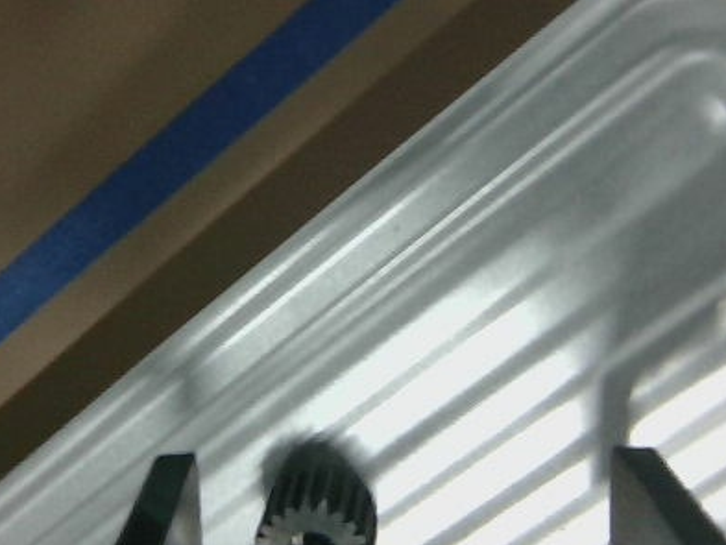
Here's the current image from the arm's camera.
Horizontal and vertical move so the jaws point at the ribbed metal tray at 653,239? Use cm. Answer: 4.1 centimetres right, then 4.8 centimetres up
